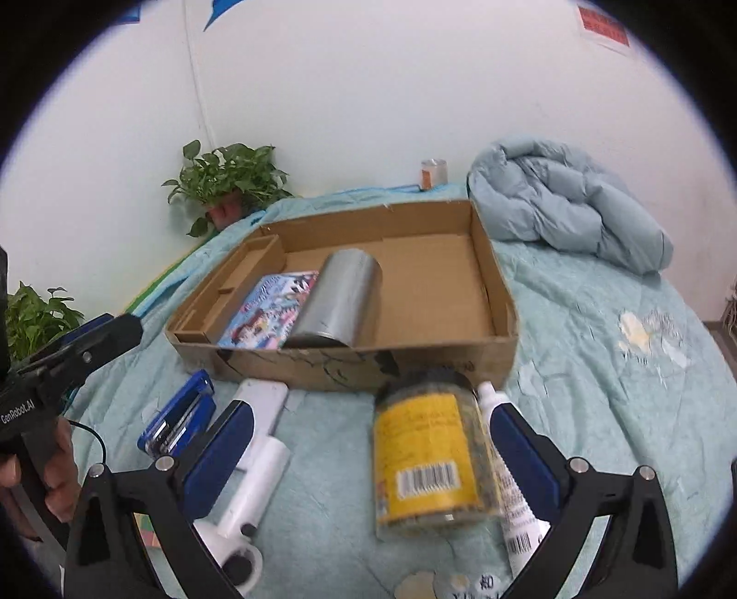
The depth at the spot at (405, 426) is 17.4 cm.
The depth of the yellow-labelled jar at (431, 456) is 15.1 cm.
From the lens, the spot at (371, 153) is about 89.2 cm away.
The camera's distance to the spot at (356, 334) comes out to 27.1 cm.
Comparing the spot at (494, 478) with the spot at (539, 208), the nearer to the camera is the spot at (494, 478).
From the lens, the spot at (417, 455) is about 15.5 cm away.
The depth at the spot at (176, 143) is 74.6 cm.
